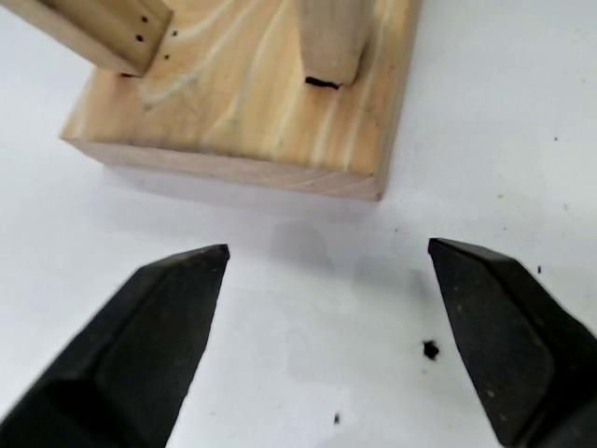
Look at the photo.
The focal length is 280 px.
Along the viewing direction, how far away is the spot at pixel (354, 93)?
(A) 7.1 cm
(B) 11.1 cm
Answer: (B) 11.1 cm
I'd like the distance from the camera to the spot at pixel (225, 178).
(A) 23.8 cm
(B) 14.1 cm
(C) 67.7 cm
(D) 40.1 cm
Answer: (B) 14.1 cm
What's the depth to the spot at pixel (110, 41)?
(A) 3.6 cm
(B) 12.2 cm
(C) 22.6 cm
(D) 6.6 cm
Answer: (B) 12.2 cm
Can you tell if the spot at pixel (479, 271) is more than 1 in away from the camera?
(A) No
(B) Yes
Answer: (B) Yes
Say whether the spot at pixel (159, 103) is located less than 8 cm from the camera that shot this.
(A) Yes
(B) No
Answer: (B) No
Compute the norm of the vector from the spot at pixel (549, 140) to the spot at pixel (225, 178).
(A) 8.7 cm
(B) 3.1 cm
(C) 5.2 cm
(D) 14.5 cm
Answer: (D) 14.5 cm
